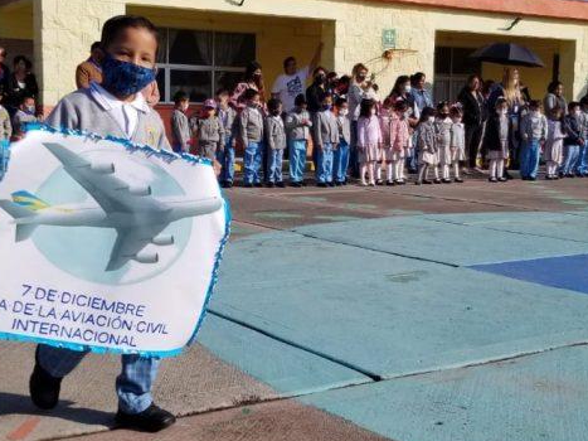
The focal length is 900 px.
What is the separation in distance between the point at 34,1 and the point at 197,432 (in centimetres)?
1178

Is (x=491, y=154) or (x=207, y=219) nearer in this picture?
(x=207, y=219)

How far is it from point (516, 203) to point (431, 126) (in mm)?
3408

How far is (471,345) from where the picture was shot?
5.03 m

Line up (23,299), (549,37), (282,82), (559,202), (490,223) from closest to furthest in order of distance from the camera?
(23,299) < (490,223) < (559,202) < (282,82) < (549,37)

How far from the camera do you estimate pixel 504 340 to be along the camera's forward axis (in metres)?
5.15

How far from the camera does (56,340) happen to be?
342 centimetres

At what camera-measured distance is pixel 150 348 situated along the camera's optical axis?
3.52m

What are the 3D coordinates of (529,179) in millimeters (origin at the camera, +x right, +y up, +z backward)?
(4378, 765, -16986)

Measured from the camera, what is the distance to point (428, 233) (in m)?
9.15

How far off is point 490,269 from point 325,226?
2.57 metres

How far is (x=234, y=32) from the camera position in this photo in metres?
19.3

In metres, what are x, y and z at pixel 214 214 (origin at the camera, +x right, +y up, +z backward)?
(-0.32, 0.02, -3.63)

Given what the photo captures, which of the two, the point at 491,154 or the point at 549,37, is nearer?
the point at 491,154

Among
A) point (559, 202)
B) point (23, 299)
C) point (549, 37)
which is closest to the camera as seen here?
point (23, 299)

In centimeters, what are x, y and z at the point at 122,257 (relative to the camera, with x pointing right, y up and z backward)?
(-67, -14, -350)

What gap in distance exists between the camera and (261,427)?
12.4 ft

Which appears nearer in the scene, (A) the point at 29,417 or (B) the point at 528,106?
(A) the point at 29,417

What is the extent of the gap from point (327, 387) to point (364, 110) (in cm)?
1123

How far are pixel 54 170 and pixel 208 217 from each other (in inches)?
24.8

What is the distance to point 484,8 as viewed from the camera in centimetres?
1910

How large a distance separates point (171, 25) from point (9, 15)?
141 inches

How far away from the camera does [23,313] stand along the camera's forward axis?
3360 millimetres
